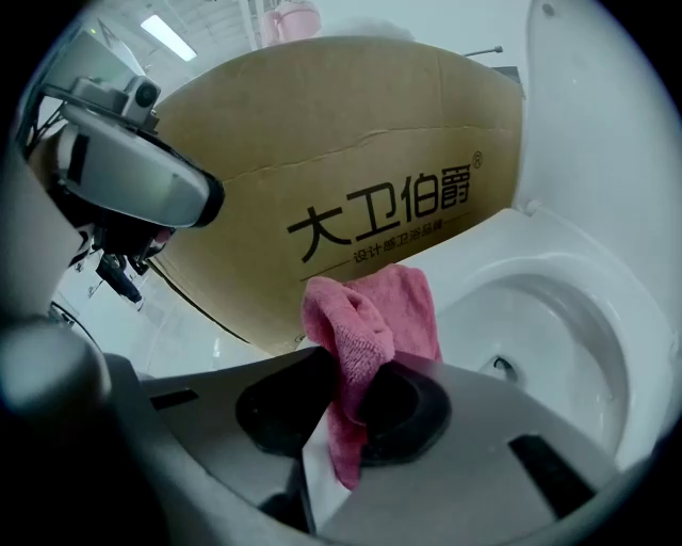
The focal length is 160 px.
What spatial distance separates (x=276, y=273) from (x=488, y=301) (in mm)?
344

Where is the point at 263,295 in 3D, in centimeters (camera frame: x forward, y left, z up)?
(26.6, 14.3, -4.9)

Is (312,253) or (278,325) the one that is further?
(278,325)

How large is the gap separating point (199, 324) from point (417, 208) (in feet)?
1.772

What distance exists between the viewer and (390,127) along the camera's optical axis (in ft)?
0.543

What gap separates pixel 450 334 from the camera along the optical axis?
0.683 feet

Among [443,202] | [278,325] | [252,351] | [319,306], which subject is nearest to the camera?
[319,306]

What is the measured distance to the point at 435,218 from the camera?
27.8cm

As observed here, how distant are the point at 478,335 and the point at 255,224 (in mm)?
388

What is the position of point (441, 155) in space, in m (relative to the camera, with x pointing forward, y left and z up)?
(0.206, -0.159, 0.185)

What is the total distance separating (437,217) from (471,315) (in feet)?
0.613

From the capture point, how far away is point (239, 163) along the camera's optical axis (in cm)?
14.5

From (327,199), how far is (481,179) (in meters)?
0.329

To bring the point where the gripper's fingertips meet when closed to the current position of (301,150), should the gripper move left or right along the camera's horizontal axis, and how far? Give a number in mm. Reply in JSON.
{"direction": "left", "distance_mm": 43}

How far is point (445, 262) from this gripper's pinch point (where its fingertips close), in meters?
0.136

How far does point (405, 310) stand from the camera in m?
0.111

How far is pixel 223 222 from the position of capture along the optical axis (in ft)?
0.580

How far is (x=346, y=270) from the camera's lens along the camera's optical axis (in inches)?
11.37

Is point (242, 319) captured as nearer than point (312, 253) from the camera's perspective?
No

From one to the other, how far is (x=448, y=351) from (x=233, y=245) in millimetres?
359

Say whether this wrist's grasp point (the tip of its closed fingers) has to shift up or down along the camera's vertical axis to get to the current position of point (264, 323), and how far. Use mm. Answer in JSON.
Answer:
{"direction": "down", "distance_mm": 64}

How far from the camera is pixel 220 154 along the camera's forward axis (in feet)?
0.425

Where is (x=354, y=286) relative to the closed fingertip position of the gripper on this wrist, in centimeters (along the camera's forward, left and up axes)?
(2.0, -1.5, 3.9)

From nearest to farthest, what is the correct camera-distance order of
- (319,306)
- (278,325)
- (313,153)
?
(319,306) → (313,153) → (278,325)

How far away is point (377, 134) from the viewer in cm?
16.9

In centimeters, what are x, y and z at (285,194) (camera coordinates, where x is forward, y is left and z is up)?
(18.5, 7.4, 9.3)

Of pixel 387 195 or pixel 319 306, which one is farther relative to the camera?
pixel 387 195
